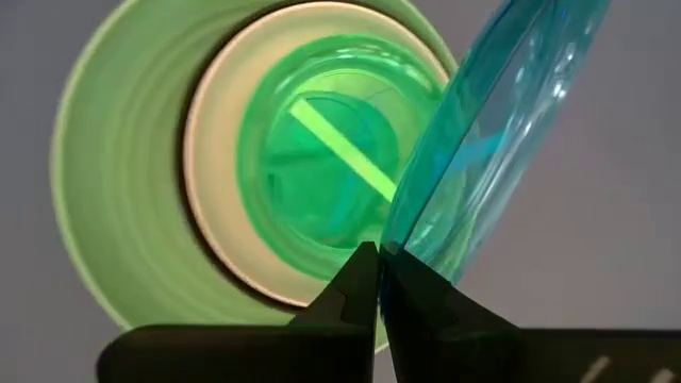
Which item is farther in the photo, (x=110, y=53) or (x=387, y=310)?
(x=110, y=53)

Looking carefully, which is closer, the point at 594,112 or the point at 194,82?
the point at 194,82

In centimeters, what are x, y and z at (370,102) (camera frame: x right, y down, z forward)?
(1.9, -6.4, 23.9)

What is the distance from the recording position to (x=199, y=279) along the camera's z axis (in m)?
0.202

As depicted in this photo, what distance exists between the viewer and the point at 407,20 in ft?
0.741

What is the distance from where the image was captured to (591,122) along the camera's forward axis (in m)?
0.369

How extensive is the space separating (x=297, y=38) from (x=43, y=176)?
0.534 ft

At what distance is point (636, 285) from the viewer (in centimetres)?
43.5

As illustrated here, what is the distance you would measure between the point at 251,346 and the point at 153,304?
7.65 inches

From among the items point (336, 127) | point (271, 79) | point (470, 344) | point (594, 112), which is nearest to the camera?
point (470, 344)

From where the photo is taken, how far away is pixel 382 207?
24.7cm

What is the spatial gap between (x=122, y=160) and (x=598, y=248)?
472 millimetres

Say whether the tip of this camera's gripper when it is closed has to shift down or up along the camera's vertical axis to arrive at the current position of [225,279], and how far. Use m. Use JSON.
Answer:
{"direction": "down", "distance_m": 0.032}

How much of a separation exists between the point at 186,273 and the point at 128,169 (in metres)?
0.066

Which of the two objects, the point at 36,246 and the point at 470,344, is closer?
the point at 470,344

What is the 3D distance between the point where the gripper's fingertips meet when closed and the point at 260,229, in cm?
12.1

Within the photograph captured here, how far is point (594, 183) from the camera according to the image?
1.250 ft

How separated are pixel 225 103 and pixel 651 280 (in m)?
0.558

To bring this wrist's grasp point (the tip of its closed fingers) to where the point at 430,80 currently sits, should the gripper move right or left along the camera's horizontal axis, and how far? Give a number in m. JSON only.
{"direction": "right", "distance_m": 0.050}

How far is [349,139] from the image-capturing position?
236 millimetres

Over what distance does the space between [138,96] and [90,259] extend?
9.0 cm

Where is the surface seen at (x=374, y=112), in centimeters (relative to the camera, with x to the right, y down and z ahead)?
(2.1, -5.8, 24.1)

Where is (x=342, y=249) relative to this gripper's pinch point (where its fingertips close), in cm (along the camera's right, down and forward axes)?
(-1.1, 1.8, 12.8)

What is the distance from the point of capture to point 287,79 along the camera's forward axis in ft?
0.689

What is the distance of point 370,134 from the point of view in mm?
242

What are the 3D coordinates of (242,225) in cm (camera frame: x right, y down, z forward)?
(-6.1, 1.8, 20.8)

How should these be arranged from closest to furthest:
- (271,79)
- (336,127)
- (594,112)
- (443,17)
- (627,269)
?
(271,79) → (336,127) → (443,17) → (594,112) → (627,269)
